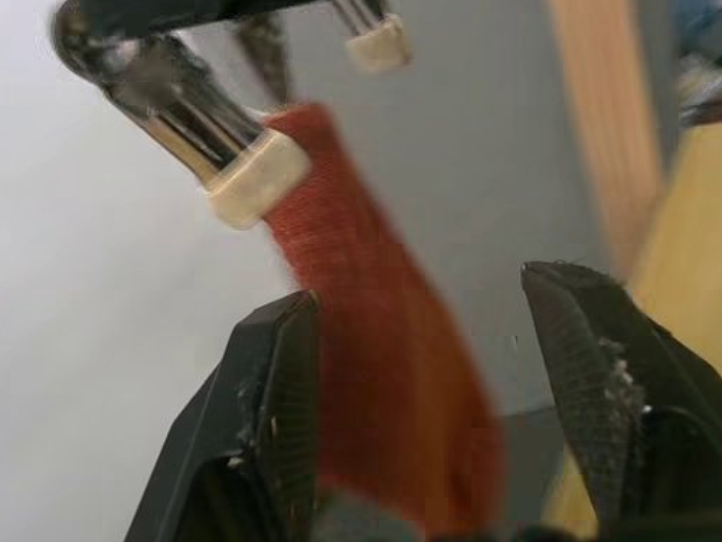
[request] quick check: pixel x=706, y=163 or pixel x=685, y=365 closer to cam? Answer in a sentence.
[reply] It's pixel x=685, y=365.
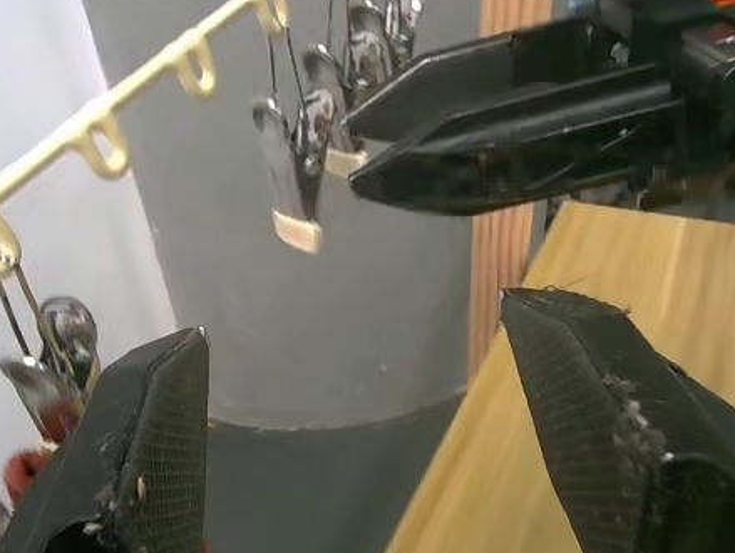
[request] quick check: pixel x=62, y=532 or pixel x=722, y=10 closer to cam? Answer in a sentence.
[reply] It's pixel x=62, y=532.
